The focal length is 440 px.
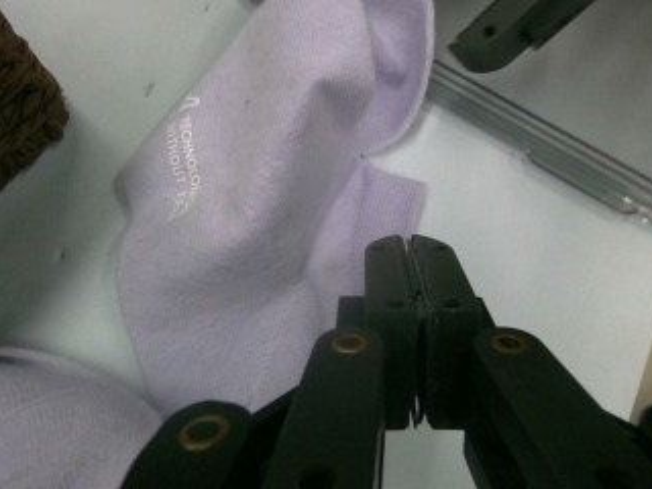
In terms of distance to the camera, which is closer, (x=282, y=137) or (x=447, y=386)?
(x=447, y=386)

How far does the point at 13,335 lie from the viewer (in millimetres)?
115

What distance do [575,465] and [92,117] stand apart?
142 millimetres

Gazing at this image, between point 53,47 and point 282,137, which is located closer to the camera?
point 282,137

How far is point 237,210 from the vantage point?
0.362ft

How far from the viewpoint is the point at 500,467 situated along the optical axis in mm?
63

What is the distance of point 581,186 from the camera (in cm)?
14.1

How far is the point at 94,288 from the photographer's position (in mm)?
120

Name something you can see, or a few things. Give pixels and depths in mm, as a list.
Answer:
- pale lilac fabric sock [265,192]: 109 mm

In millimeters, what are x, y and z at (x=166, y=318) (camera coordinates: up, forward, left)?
(-19, 115, 40)

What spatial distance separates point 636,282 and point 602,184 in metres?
0.03

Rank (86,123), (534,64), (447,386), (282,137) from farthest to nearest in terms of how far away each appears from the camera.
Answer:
(534,64) > (86,123) > (282,137) > (447,386)

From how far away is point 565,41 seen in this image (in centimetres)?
15.8

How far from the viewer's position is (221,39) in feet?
0.48

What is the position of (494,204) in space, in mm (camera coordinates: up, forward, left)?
(13, 139, -54)

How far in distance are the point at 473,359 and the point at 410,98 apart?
0.306 feet

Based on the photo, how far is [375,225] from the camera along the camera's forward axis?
0.387ft

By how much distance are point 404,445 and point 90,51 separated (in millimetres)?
146
